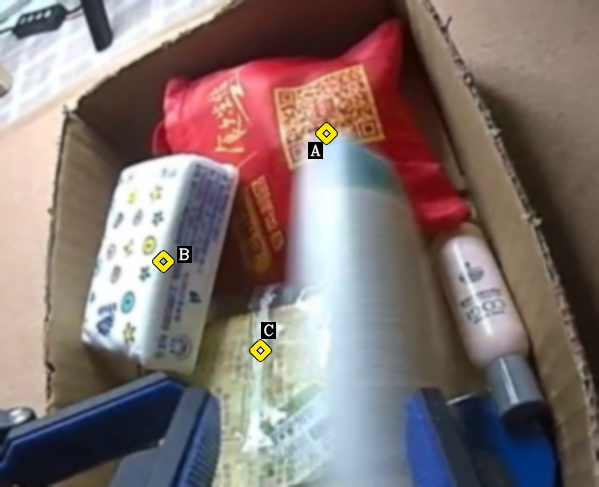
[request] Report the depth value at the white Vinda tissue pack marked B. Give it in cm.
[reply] Approximately 19.4 centimeters.
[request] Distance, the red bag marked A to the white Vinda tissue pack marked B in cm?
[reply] Approximately 7.4 centimeters.
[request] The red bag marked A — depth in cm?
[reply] Approximately 20.6 centimeters.
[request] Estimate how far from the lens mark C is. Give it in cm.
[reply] Approximately 19.7 centimeters.
